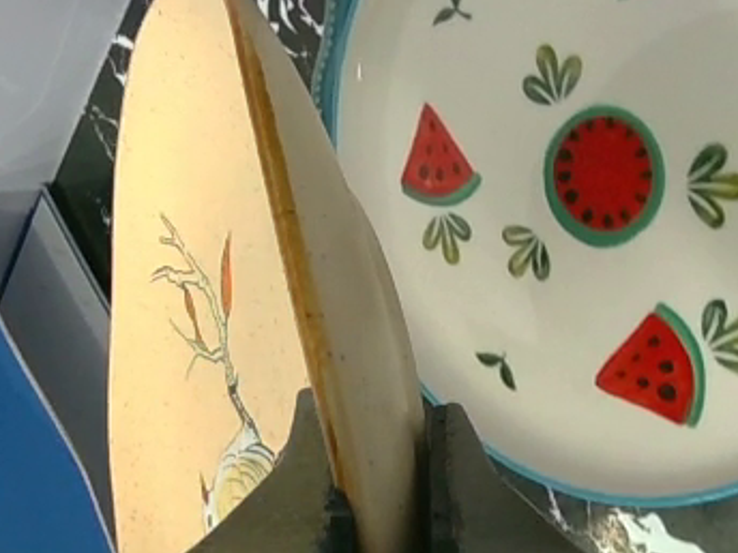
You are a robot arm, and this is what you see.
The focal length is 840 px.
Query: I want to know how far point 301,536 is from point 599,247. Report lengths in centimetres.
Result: 18.8 centimetres
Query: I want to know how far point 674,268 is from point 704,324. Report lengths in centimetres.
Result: 1.8 centimetres
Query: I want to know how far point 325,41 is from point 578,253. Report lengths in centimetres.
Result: 13.1 centimetres
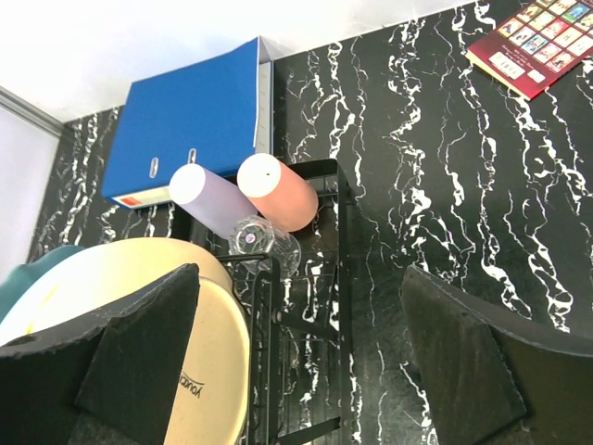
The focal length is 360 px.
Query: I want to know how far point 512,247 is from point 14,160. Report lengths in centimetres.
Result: 101.5 centimetres
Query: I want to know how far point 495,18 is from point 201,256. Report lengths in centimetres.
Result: 62.7 centimetres
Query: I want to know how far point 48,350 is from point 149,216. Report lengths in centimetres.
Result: 69.7 centimetres
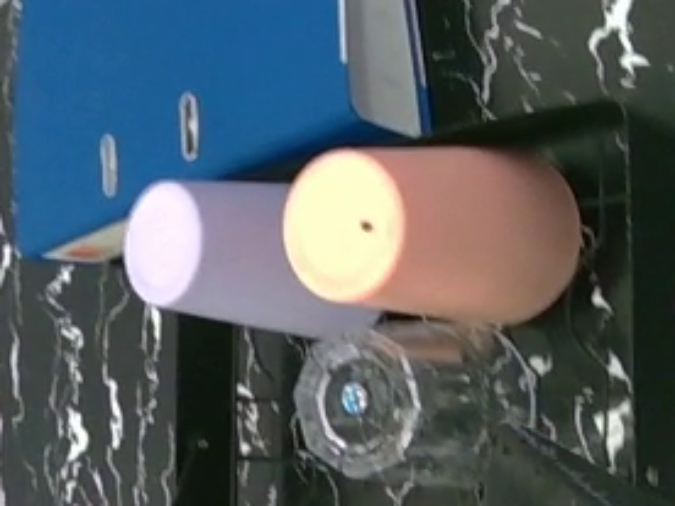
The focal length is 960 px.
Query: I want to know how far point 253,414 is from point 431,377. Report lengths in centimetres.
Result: 22.6 centimetres
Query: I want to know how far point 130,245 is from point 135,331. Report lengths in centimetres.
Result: 25.2 centimetres
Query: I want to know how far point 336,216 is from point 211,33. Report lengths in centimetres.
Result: 23.2 centimetres
